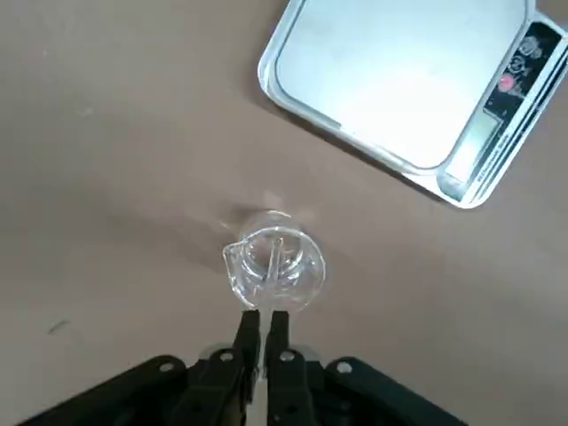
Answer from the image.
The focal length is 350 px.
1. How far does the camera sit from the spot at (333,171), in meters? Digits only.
0.276
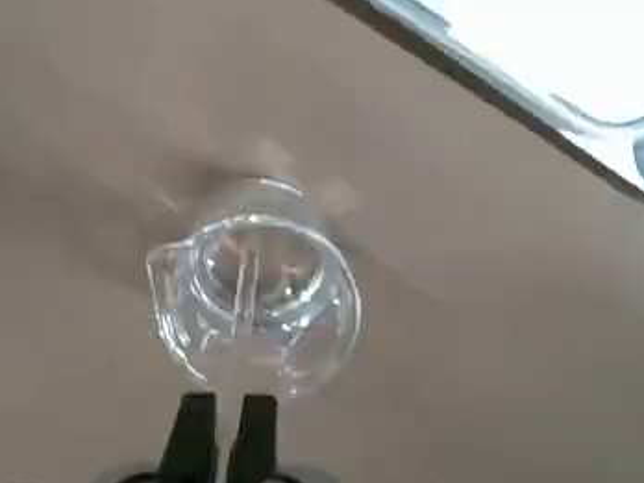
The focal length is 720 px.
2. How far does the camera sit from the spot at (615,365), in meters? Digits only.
0.302
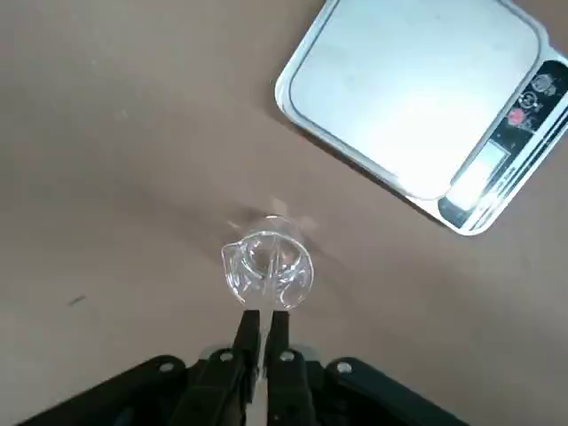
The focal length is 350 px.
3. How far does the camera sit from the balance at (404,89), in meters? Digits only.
0.242
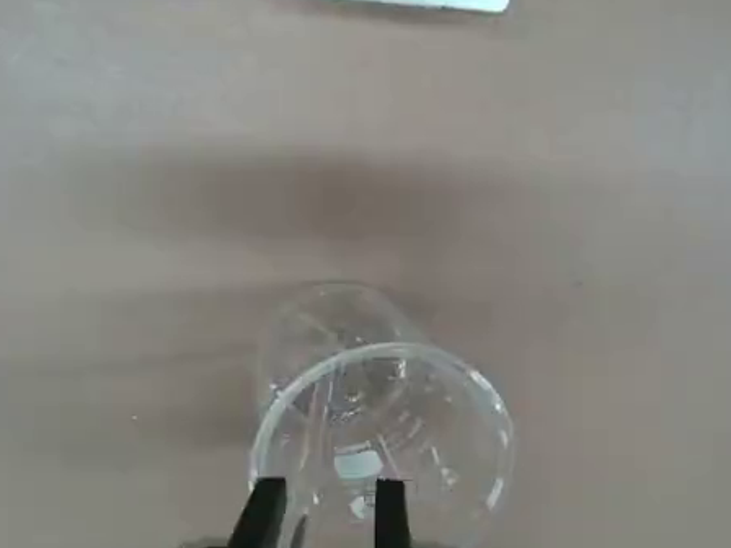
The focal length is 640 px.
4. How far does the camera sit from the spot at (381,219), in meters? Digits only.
0.267
